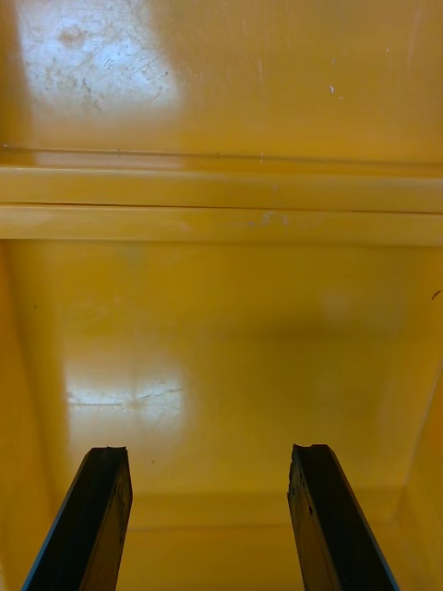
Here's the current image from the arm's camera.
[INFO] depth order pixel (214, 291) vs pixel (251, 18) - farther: pixel (214, 291)
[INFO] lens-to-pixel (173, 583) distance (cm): 28.0
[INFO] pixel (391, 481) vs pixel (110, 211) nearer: pixel (110, 211)
